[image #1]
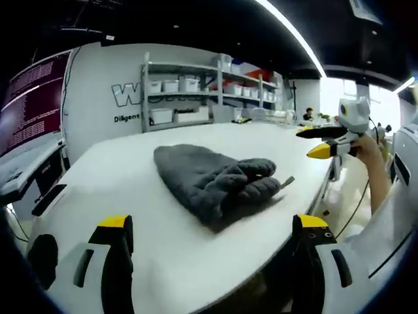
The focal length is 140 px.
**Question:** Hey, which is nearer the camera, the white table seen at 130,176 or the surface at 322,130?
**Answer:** The surface at 322,130.

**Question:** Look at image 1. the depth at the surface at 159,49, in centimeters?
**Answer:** 222.7 cm.

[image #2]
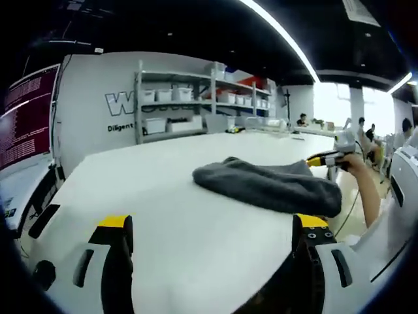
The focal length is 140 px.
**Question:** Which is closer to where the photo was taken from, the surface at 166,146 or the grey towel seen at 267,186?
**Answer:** The grey towel seen at 267,186.

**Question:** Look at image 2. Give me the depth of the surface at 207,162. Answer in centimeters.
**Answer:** 54.8 cm.

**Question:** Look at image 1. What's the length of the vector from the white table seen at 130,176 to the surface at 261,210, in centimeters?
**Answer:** 31.6 cm.

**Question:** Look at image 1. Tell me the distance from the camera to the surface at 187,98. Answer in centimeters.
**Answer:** 295.2 cm.

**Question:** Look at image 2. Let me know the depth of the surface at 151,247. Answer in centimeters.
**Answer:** 16.5 cm.

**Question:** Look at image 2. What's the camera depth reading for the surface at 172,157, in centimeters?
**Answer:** 65.0 cm.

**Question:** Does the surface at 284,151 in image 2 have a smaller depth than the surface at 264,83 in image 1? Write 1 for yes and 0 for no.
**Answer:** 1

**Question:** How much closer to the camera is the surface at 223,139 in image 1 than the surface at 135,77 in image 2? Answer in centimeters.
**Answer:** 146.9 cm.

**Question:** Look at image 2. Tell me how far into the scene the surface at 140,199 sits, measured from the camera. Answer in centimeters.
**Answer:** 29.3 cm.

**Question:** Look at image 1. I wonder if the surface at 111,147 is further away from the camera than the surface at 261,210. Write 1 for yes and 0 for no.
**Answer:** 1

